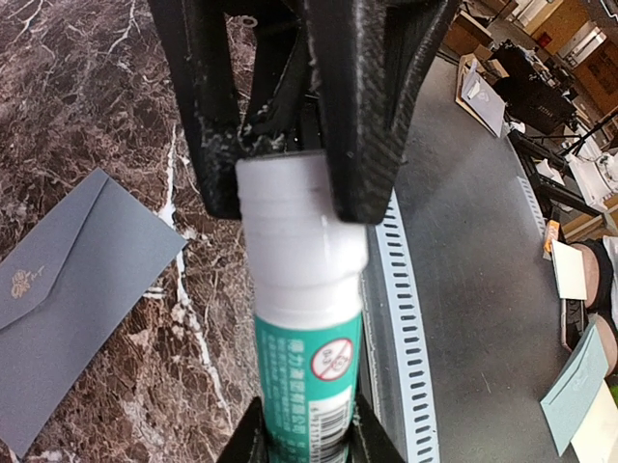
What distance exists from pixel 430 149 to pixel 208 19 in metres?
0.441

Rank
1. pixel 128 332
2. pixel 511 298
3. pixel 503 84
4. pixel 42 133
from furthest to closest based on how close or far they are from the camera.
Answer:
pixel 503 84
pixel 511 298
pixel 42 133
pixel 128 332

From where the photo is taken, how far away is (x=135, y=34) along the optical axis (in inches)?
13.38

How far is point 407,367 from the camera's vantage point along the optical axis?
0.275 metres

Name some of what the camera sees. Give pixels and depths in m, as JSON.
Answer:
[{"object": "envelope", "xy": [82, 289], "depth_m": 0.205}, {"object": "marble table", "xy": [88, 106], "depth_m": 0.272}, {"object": "white cap", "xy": [298, 226], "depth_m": 0.054}]

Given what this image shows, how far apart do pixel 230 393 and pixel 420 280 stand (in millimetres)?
215

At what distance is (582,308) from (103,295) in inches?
27.17

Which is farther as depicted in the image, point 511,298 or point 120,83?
point 511,298

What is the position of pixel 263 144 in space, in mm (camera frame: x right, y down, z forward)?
(-8, -20, 72)

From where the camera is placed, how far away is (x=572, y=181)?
62.6 cm

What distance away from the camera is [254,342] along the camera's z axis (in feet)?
0.791

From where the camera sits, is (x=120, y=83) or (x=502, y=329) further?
(x=502, y=329)

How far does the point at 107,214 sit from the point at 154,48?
9.37 inches

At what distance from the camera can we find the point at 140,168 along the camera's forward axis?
0.268 metres

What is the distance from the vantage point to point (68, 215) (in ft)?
0.728

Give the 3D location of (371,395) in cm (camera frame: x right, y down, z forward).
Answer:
(5.9, 13.7, 25.3)

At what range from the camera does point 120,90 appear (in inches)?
11.62

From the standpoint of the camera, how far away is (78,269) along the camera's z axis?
0.209m
